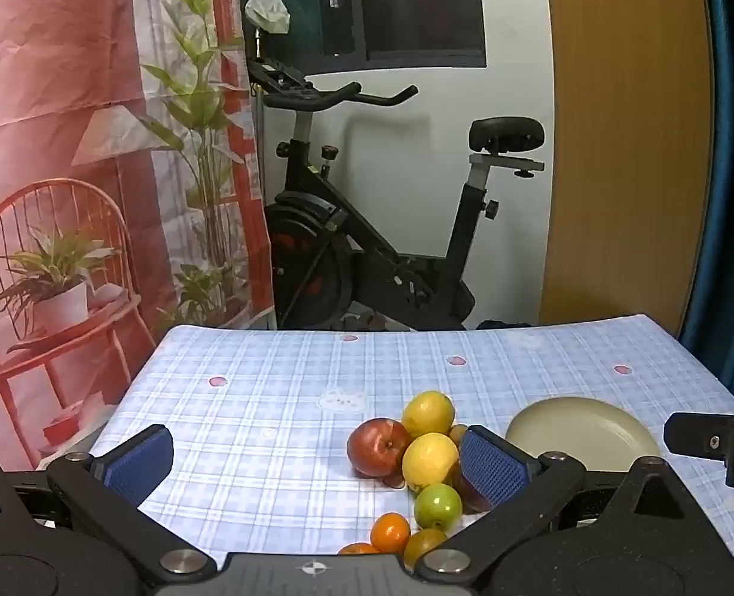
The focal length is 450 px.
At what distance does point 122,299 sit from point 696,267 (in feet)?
4.067

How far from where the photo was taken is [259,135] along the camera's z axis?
1.629 metres

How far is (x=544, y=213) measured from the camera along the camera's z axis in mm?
1375

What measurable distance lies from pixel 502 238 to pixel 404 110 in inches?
21.09

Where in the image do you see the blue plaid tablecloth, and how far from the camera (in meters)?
(263, 398), 0.578 meters

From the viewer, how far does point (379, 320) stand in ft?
5.173

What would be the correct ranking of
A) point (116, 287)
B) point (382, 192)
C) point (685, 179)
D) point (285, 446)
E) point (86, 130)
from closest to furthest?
point (285, 446)
point (685, 179)
point (86, 130)
point (116, 287)
point (382, 192)

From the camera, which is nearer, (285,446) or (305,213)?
(285,446)

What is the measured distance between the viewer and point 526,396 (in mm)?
564

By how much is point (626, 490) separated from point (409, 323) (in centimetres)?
135.1

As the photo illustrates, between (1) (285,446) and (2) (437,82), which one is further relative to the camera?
(2) (437,82)

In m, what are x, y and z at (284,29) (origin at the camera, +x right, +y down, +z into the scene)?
(-0.294, -1.062, 1.532)

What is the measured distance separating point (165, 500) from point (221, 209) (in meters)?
0.941

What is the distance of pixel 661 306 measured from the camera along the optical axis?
0.750 m

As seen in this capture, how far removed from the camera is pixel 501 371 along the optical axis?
24.46 inches

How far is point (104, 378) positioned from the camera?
0.941 meters

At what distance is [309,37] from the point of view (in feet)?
5.233

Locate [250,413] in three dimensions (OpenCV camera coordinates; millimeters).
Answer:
(-146, 147, 546)
